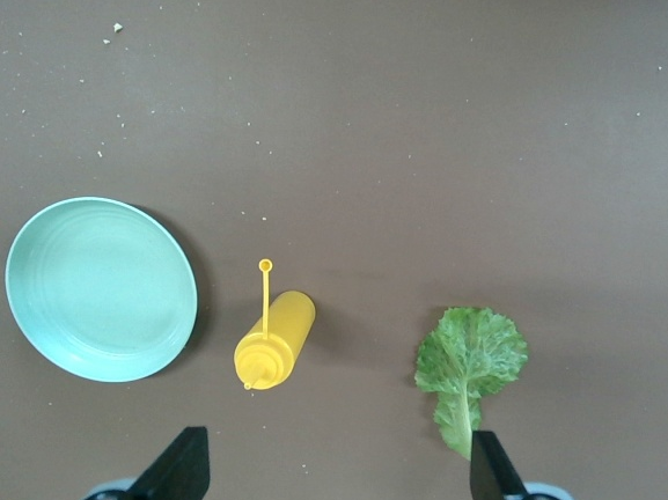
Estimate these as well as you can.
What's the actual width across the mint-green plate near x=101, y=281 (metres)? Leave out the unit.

0.199

